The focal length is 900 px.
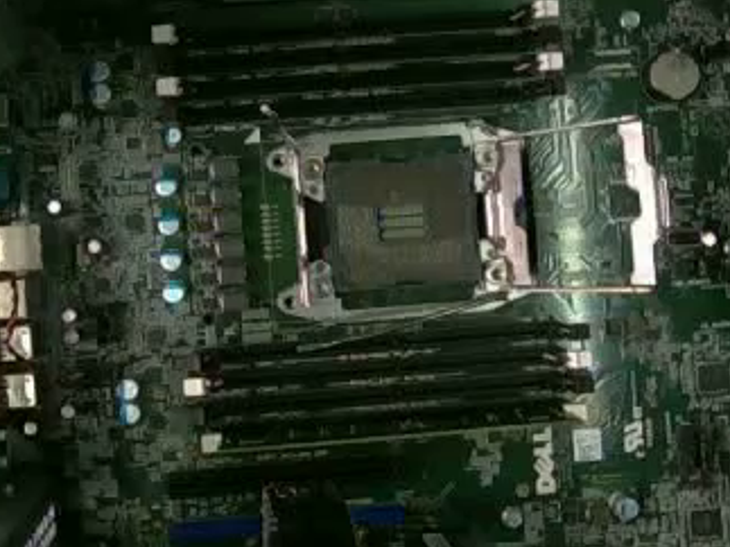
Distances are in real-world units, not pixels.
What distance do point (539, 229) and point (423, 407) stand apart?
8.5 centimetres

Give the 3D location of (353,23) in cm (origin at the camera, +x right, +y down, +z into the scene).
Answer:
(-0.5, -9.9, 35.4)

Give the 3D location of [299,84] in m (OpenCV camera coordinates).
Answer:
(-0.026, -0.075, 0.351)

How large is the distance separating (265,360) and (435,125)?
0.12 meters

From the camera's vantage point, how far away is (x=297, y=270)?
354 millimetres

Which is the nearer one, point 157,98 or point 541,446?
point 157,98

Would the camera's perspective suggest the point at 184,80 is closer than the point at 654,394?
Yes

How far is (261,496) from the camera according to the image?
1.164ft

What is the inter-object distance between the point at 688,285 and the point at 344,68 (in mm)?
164

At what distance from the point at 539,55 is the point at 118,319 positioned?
0.19m

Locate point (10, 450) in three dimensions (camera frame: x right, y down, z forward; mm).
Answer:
(-134, 67, 328)

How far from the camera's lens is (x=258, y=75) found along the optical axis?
1.142 ft

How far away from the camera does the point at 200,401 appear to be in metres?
0.34

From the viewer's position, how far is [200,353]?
34.6cm

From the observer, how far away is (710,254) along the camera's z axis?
37.8cm

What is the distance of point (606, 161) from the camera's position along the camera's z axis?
0.37 meters

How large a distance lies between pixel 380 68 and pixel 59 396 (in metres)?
0.18

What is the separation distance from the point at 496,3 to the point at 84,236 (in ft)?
0.62

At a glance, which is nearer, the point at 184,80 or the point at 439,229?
the point at 184,80

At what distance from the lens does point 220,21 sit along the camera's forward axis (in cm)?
34.4

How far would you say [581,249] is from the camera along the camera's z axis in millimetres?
371
